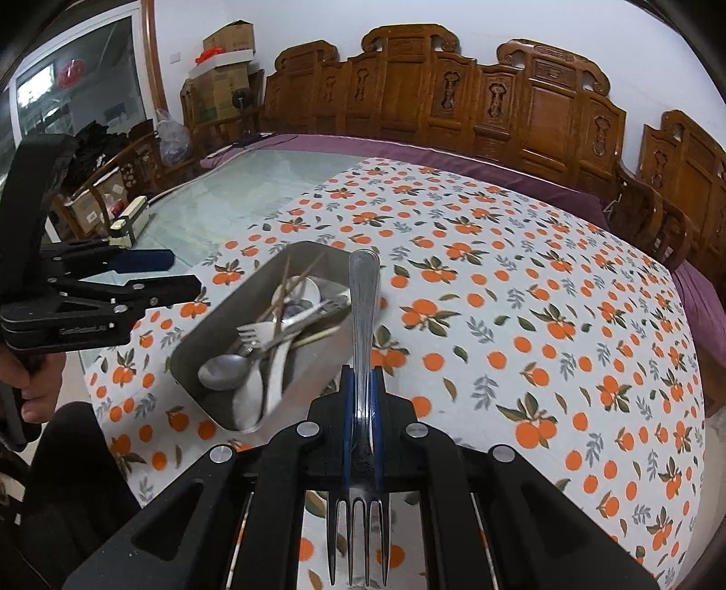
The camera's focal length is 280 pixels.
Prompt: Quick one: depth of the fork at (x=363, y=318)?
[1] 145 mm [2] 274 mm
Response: 1

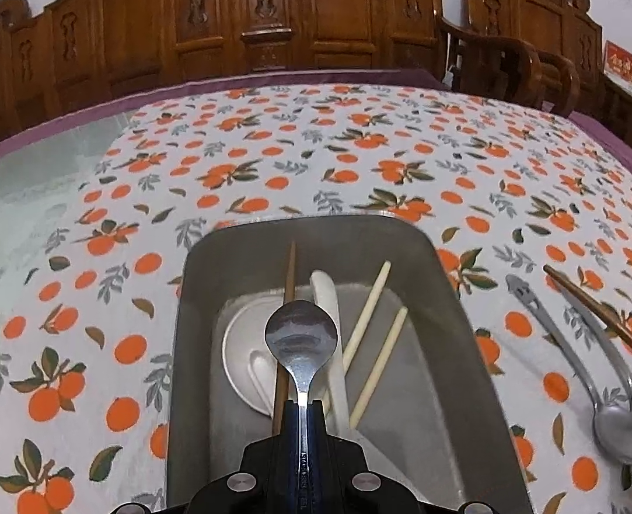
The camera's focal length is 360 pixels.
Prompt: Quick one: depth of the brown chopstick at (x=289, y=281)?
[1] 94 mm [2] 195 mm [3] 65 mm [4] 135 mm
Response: 2

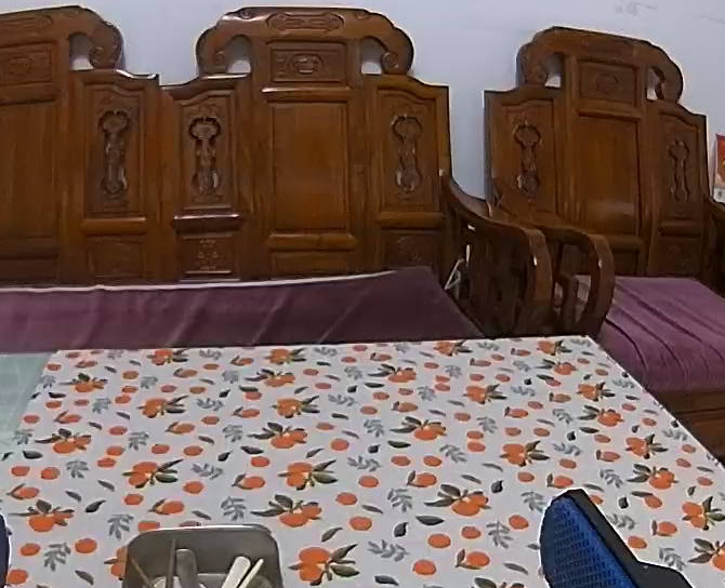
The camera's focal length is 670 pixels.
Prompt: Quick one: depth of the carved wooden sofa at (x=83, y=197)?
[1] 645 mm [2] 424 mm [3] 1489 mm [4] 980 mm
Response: 3

